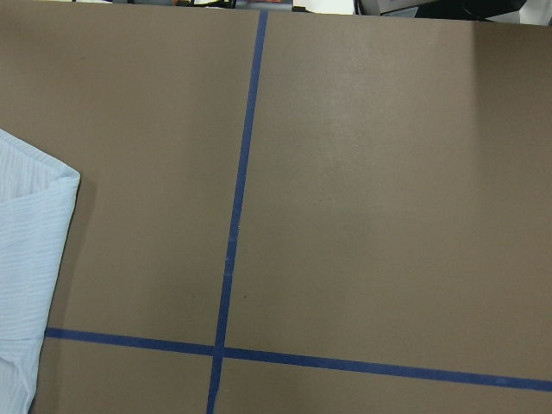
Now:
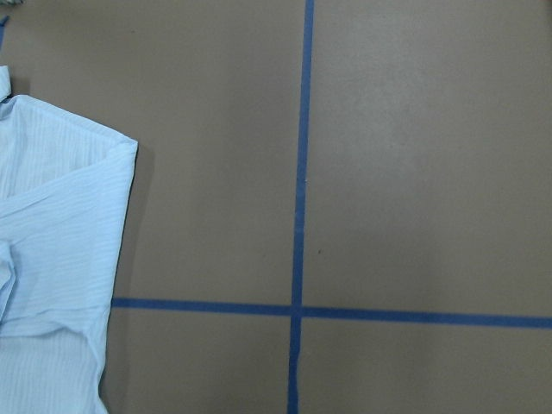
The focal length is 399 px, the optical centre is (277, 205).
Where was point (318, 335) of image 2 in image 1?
[237, 376]
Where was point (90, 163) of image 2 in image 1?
[31, 192]
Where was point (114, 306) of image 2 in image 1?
[47, 336]
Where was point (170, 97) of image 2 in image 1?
[115, 132]
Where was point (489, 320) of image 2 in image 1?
[389, 370]
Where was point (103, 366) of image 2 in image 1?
[33, 395]
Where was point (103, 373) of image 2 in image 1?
[33, 401]
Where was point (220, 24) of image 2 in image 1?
[170, 61]
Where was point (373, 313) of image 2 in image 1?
[288, 357]
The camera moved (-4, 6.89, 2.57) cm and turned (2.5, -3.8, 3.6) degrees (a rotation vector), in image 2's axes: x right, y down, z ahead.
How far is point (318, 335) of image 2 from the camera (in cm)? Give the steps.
Match in image 1: (237, 376)
Lens distortion: small
Without the rotation = (237, 376) rotated by (-2.5, 3.8, -3.6) degrees = (275, 398)
Parallax in y = 398 - 335 = 63 px
Pixels from centre = 398 - 205 = 193 px
Depth = (focal length × move down - pixels from centre × move ahead) / parallax = (399 × 6.89 - 193 × 2.57) / 63 = (2749.11 - 496.01) / 63 = 2253.1 / 63 = 35.8 cm
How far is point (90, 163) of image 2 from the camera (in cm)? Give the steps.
Match in image 1: (31, 192)
Lens distortion: small
Without the rotation = (31, 192) rotated by (-2.5, 3.8, -3.6) degrees = (66, 224)
Parallax in y = 224 - 163 = 61 px
Pixels from centre = 224 - 205 = 19 px
Depth = (focal length × move down - pixels from centre × move ahead) / parallax = (399 × 6.89 - 19 × 2.57) / 61 = (2749.11 - 48.83) / 61 = 2700.28 / 61 = 44.3 cm
